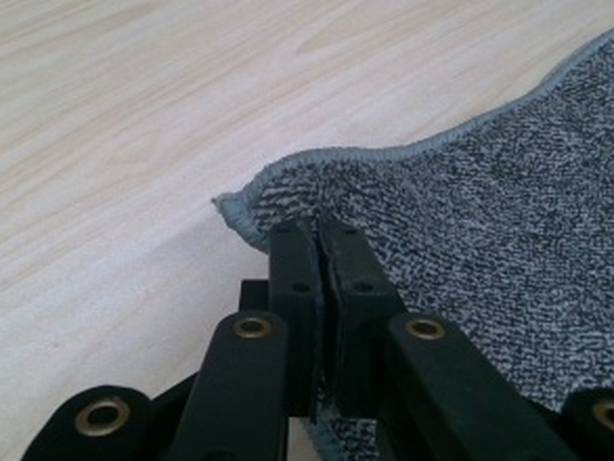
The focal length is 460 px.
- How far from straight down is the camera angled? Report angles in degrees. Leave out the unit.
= 23
